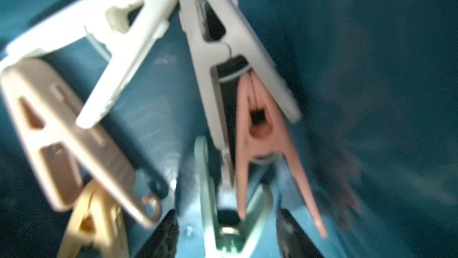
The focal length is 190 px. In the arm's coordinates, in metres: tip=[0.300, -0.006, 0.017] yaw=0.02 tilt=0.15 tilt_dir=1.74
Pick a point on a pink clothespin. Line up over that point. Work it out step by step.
Pink clothespin: at (259, 134)
Where the gripper would land: (224, 218)
Gap right in the image ≈ 0.014 m
Gap up in the image ≈ 0.047 m
Image right, in the arm's axes = (cos(yaw), sin(yaw)) = (cos(0.02), sin(0.02)) = (1.000, 0.020)
Image up, in the arm's axes = (-sin(yaw), cos(yaw)) = (-0.020, 1.000)
Move = gap right × image right + gap up × image up = 0.014 × (1.000, 0.020) + 0.047 × (-0.020, 1.000) = (0.013, 0.047) m
New position = tip + move = (0.300, -0.006) + (0.013, 0.047) = (0.313, 0.041) m
Distance to move = √(0.013² + 0.047²) = 0.049 m
Already lined up (within 0.02 m)? 0.049 ≥ 0.02, so no
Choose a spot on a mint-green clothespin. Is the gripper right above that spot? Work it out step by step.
Mint-green clothespin: at (203, 182)
Where the gripper would land: (224, 218)
Gap right in the image ≈ -0.008 m
Gap up in the image ≈ 0.026 m
Image right, in the arm's axes = (cos(yaw), sin(yaw)) = (cos(0.02), sin(0.02)) = (1.000, 0.020)
Image up, in the arm's axes = (-sin(yaw), cos(yaw)) = (-0.020, 1.000)
Move = gap right × image right + gap up × image up = -0.008 × (1.000, 0.020) + 0.026 × (-0.020, 1.000) = (-0.009, 0.026) m
New position = tip + move = (0.300, -0.006) + (-0.009, 0.026) = (0.291, 0.020) m
Distance to move = √((-0.009)² + 0.026²) = 0.028 m
Lined up (within 0.02 m)? 0.028 ≥ 0.02, so no
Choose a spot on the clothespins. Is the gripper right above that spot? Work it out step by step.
Clothespins: at (89, 137)
Where the gripper would land: (224, 218)
Gap right in the image ≈ -0.053 m
Gap up in the image ≈ 0.045 m
Image right, in the arm's axes = (cos(yaw), sin(yaw)) = (cos(0.02), sin(0.02)) = (1.000, 0.020)
Image up, in the arm's axes = (-sin(yaw), cos(yaw)) = (-0.020, 1.000)
Move = gap right × image right + gap up × image up = -0.053 × (1.000, 0.020) + 0.045 × (-0.020, 1.000) = (-0.054, 0.044) m
New position = tip + move = (0.300, -0.006) + (-0.054, 0.044) = (0.246, 0.038) m
Distance to move = √((-0.054)² + 0.044²) = 0.070 m
Lined up (within 0.02 m)? 0.070 ≥ 0.02, so no
